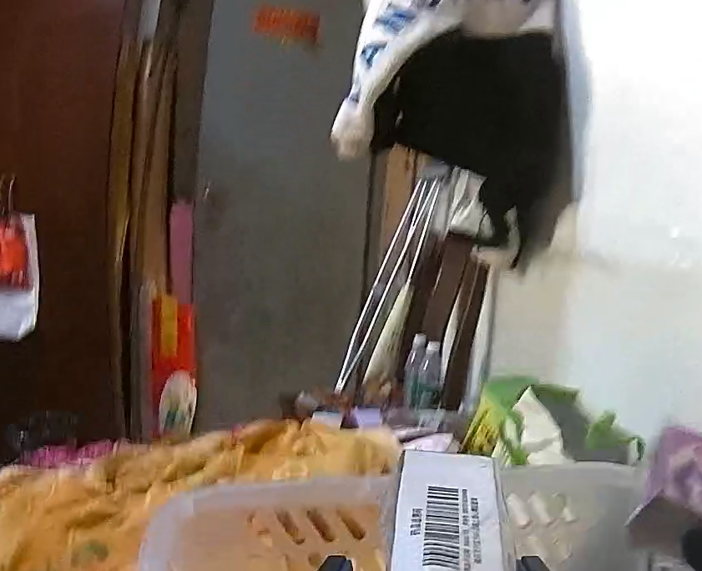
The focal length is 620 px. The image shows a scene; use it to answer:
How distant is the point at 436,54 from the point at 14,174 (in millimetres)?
1616

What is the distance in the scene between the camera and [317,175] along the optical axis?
106.96 inches

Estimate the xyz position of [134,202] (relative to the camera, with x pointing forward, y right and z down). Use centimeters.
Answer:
(247.1, -89.4, -37.4)

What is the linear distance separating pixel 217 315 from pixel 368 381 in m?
1.00

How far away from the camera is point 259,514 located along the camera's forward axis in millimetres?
305

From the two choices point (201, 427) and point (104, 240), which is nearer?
point (104, 240)

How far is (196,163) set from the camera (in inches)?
100.55

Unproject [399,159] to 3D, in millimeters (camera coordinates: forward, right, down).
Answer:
(2680, 198, -553)

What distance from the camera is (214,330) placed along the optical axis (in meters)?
2.65

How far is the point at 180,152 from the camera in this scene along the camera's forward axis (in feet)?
8.50

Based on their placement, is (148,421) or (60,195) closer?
(60,195)

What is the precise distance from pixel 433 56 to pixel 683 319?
0.73 m

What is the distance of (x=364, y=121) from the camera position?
1221 millimetres

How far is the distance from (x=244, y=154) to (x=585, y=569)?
247.3 cm

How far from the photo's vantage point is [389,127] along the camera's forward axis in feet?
4.14

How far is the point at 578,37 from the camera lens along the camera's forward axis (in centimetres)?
128.2

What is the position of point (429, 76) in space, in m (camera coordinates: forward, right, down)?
(1.254, 0.151, -0.446)

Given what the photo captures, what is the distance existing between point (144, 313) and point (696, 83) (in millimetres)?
2104

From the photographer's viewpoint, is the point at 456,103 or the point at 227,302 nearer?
the point at 456,103

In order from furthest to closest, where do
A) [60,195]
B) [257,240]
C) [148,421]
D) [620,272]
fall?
1. [257,240]
2. [148,421]
3. [60,195]
4. [620,272]

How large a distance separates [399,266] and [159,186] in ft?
3.92

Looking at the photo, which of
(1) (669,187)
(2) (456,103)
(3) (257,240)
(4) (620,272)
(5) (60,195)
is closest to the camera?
(1) (669,187)

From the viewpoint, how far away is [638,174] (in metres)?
1.09
